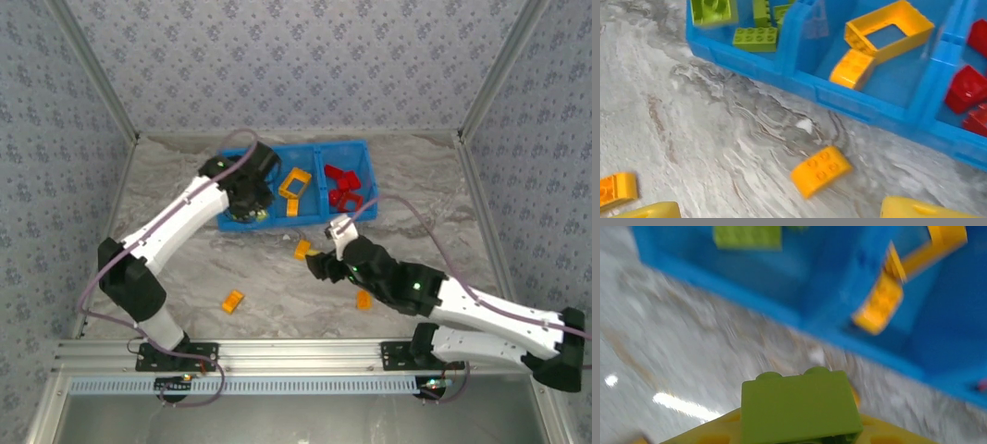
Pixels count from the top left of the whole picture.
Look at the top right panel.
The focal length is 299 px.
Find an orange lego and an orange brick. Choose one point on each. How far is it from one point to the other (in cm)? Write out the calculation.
Orange lego: at (820, 170), depth: about 31.3 cm
Orange brick: at (852, 69), depth: about 35.6 cm
Offset across the image: about 11.9 cm
Depth offset = 35.6 - 31.3 = 4.3 cm
Total distance = sqrt(offset across the image^2 + depth offset^2) = sqrt(11.9^2 + 4.3^2) = 12.7 cm
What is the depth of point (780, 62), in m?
0.343
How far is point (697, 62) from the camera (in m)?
0.452
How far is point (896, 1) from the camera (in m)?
0.441
